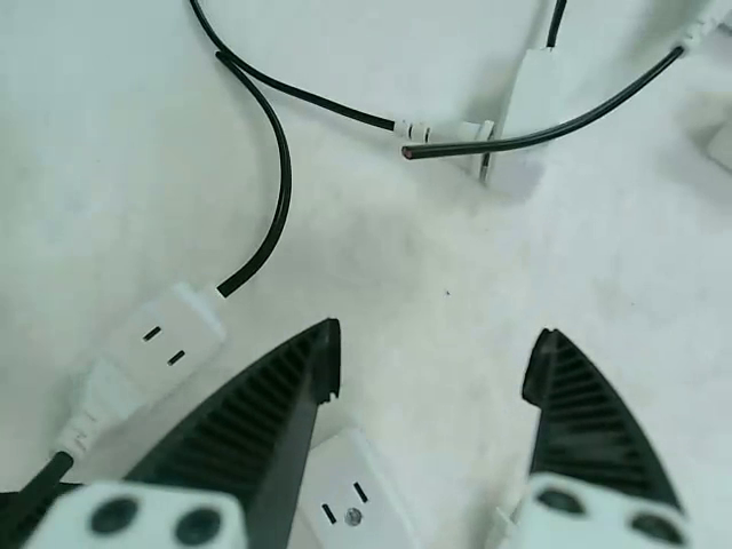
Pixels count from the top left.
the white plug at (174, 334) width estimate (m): 0.031
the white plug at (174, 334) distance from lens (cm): 20.3
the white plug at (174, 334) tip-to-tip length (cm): 6.6
